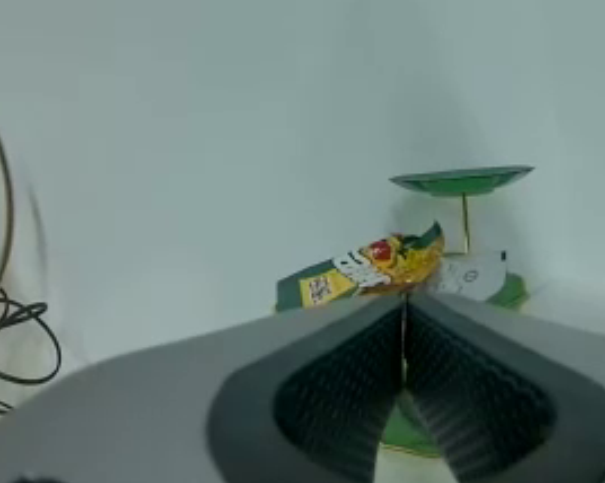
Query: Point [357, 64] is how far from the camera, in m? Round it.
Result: It's about 0.43 m away.
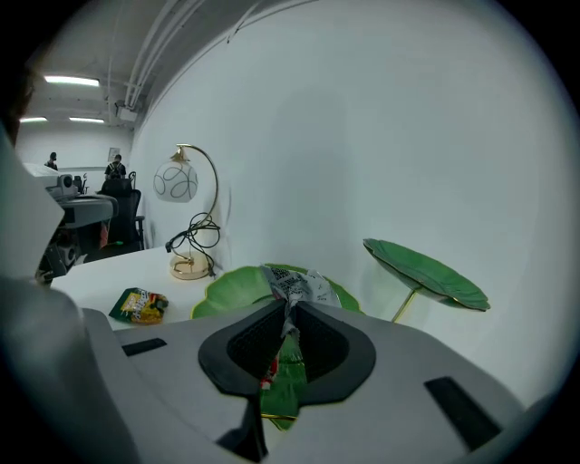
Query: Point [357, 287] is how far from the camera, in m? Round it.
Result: It's about 0.28 m away.
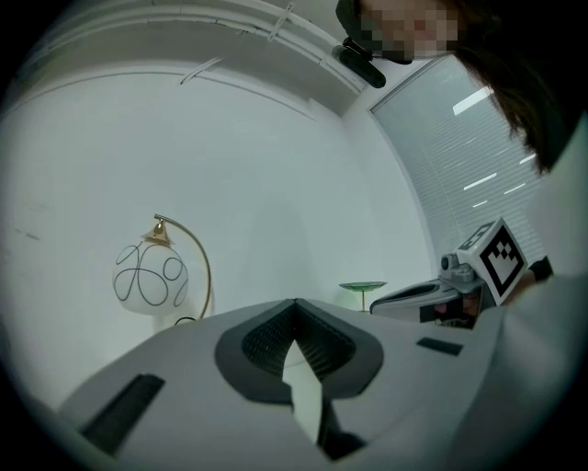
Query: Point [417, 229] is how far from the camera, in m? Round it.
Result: It's about 0.62 m away.
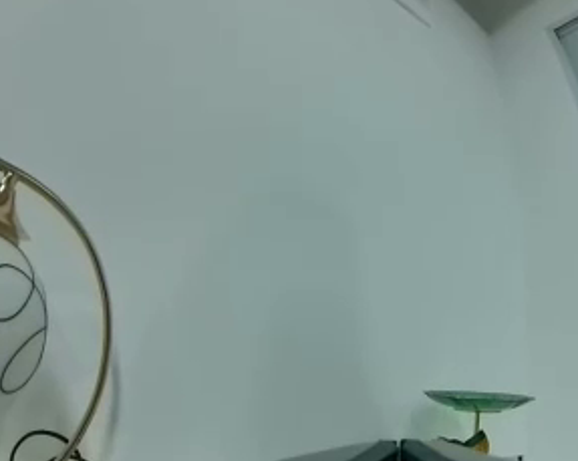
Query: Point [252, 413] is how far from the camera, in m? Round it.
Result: It's about 0.35 m away.
